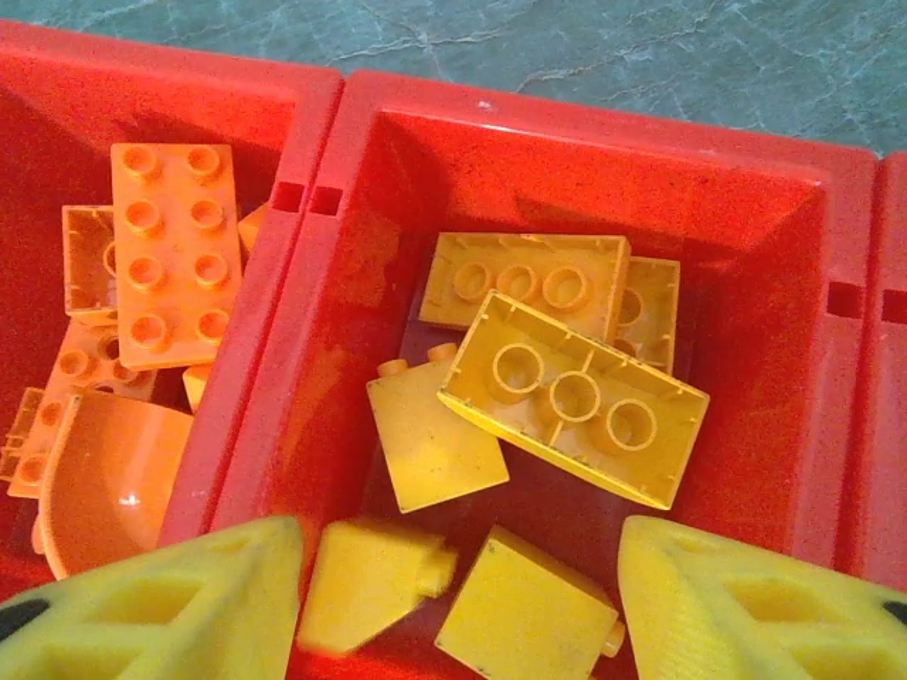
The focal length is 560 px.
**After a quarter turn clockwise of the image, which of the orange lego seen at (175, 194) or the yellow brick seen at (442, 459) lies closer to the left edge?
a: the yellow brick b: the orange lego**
a

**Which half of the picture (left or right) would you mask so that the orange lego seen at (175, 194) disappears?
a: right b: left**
b

